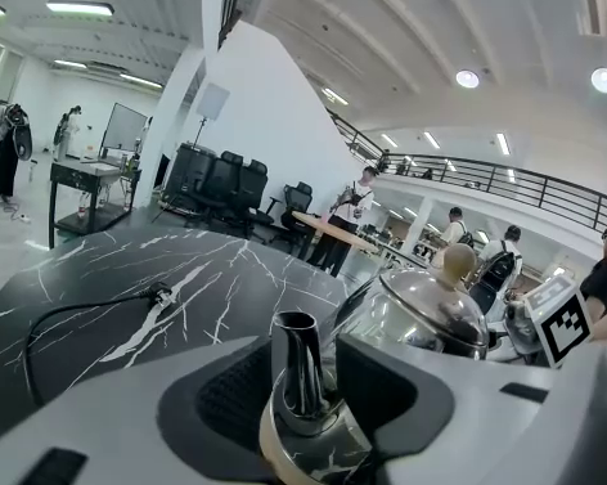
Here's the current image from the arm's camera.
Give me the range from the camera to the spot at 308,89. That's 11.0 ft.
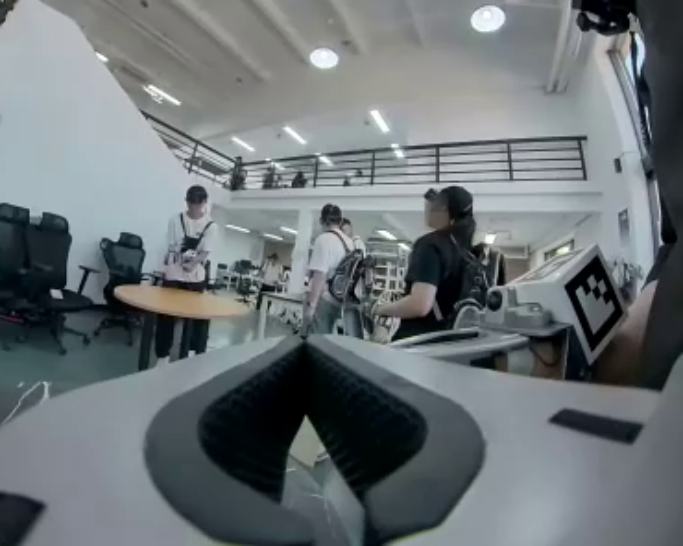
Give me the range from the camera to the spot at 266,87. That's 19.8 ft.
